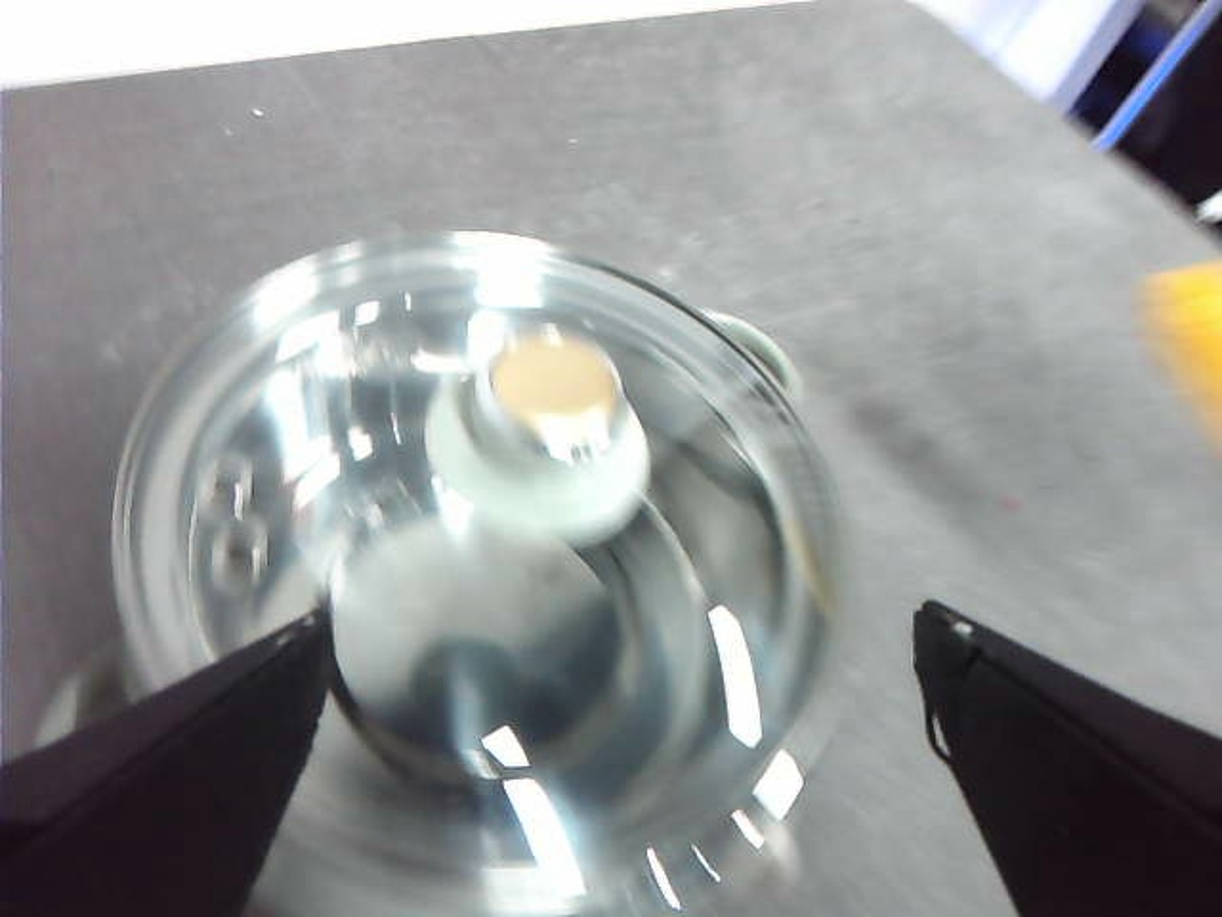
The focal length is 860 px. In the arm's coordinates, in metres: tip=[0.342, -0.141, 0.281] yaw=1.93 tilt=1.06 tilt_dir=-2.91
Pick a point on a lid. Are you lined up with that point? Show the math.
Lid: pixel (472, 444)
Spot straight below the gripper: (519, 869)
Gap right in the image ≈ -0.028 m
Gap up in the image ≈ 0.107 m
Image right, in the arm's axes = (cos(yaw), sin(yaw)) = (cos(1.93), sin(1.93)) = (-0.352, 0.936)
Image up, in the arm's axes = (-sin(yaw), cos(yaw)) = (-0.936, -0.352)
Move = gap right · image right + gap up · image up = -0.028 · (-0.352, 0.936) + 0.107 · (-0.936, -0.352) = (-0.090, -0.064) m
Goal = tip + move = (0.342, -0.141) + (-0.090, -0.064) = (0.252, -0.205) m
Distance to move = √((-0.090)² + (-0.064)²) = 0.110 m
Lined up (within 0.02 m)? 0.110 ≥ 0.02, so no
